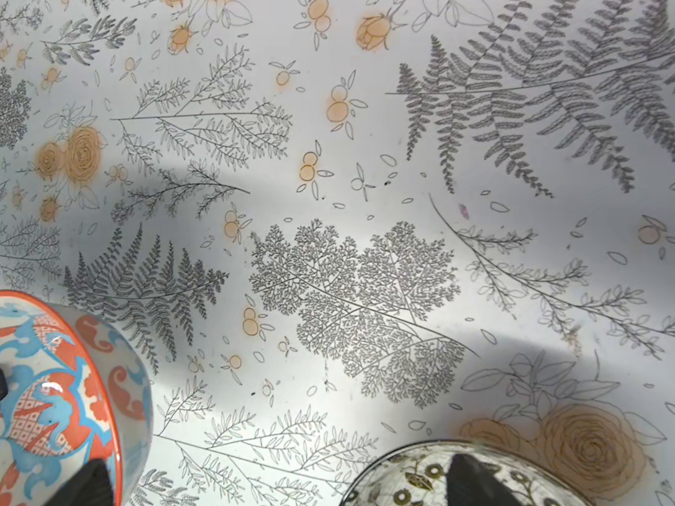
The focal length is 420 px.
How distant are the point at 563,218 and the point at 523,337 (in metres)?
0.056

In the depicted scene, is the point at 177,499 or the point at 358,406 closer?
the point at 358,406

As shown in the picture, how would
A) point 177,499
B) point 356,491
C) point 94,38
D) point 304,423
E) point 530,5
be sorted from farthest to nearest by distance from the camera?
point 94,38 > point 177,499 > point 304,423 > point 530,5 > point 356,491

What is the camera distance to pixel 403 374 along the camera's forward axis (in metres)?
0.234

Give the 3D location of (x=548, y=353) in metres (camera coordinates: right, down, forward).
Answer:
(0.096, 0.044, 0.215)

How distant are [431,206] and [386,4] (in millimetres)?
109

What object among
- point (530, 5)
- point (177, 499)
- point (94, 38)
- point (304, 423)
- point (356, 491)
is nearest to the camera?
point (356, 491)

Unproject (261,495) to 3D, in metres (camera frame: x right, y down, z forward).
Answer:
(-0.049, 0.140, 0.258)

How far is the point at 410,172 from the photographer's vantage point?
0.233 metres

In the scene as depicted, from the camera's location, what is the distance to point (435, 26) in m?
0.230

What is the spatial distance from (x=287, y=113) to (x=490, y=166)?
0.389 ft

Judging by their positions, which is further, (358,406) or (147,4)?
(147,4)

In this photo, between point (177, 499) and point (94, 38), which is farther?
point (94, 38)

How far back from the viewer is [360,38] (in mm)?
242

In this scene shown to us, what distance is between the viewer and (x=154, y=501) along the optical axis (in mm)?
283

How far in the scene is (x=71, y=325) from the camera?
0.523ft

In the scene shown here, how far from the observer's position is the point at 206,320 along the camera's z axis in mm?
271

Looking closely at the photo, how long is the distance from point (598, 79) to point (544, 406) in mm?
143

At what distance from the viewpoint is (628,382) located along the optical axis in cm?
20.6

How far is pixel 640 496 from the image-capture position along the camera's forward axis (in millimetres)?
204

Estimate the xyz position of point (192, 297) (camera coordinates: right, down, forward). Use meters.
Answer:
(-0.100, 0.029, 0.275)

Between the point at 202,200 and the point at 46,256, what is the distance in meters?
0.163

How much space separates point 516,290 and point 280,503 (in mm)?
178
